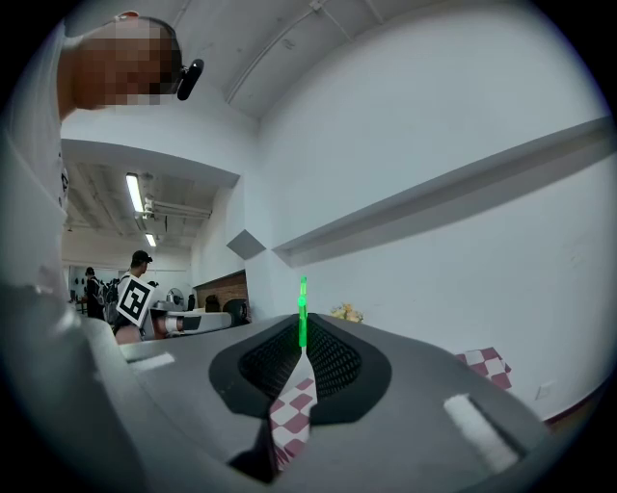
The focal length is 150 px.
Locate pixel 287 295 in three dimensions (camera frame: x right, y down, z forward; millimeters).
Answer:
(-148, 358, 993)

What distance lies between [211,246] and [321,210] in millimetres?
2526

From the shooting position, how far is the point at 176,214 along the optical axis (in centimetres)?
245.6

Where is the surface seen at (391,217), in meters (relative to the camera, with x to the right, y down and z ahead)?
(0.398, -0.132, 0.637)

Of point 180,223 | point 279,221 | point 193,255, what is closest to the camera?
point 279,221

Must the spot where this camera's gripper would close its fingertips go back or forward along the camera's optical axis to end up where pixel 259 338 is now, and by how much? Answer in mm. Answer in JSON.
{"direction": "back", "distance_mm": 34}

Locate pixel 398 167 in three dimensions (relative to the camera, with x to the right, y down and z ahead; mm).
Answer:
(354, -306, 480)

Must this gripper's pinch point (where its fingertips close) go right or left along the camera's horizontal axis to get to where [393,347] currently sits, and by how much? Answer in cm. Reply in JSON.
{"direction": "right", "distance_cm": 5.0}

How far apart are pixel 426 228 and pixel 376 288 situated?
1.193 feet

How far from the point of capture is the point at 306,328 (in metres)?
0.099

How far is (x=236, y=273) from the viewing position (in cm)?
164.8

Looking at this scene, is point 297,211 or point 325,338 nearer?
point 325,338

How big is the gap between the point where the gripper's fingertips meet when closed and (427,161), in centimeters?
64.7

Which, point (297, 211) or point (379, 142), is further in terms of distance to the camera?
point (297, 211)

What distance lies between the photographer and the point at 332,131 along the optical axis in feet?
2.326

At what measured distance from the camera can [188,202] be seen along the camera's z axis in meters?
2.606

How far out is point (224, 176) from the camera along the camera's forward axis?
1070mm

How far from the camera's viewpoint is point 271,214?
1.029 metres

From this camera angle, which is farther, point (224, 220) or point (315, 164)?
point (224, 220)

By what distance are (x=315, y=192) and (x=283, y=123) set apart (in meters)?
0.872

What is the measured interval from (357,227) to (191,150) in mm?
1328

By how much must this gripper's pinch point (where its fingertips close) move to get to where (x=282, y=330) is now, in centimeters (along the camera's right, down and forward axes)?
(-1.0, 0.4, -1.9)

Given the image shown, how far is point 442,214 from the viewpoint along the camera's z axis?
48.3cm

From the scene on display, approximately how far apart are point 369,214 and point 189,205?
3.681m

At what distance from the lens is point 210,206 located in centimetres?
277.7

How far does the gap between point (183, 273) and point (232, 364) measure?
21.009ft

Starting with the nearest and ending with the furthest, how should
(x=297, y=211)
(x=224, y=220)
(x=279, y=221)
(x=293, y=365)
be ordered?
(x=293, y=365) → (x=297, y=211) → (x=279, y=221) → (x=224, y=220)
